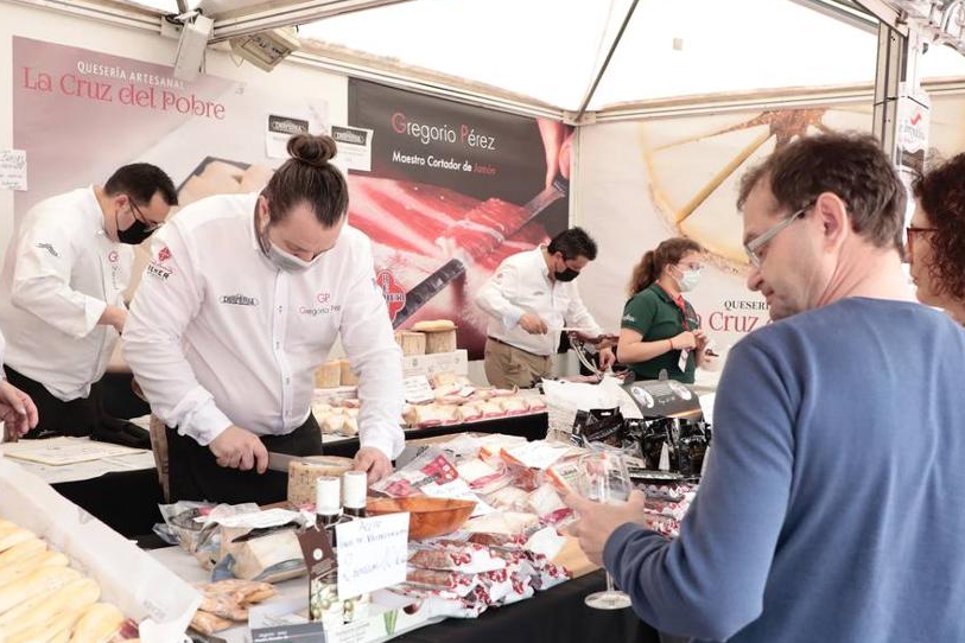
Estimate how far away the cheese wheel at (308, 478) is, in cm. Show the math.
Opposite edges: (287, 469), (352, 469)
Actual size ≈ 14.9 cm
Size in the image = 352 - 287 = 65 px
Focal length ≈ 890 px
Depth = focal length × actual size / size in the image = 890 × 14.9 / 65 = 204.0 cm
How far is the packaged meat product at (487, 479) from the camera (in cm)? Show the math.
Opposite edges: (456, 466), (511, 482)
Actual size ≈ 15.1 cm
Size in the image = √((511 - 456)² + (482 - 466)²) = 57 px
Depth = focal length × actual size / size in the image = 890 × 15.1 / 57 = 235.8 cm
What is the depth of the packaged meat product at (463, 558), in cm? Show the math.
Opposite edges: (411, 551), (505, 562)
Actual size ≈ 18.6 cm
Size in the image = √((505 - 411)² + (562 - 551)²) = 95 px
Depth = focal length × actual size / size in the image = 890 × 18.6 / 95 = 174.3 cm
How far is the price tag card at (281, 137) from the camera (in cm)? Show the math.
Opposite edges: (277, 114), (277, 163)
Actual size ≈ 29.0 cm
Size in the image = 163 - 114 = 49 px
Depth = focal length × actual size / size in the image = 890 × 29.0 / 49 = 526.7 cm
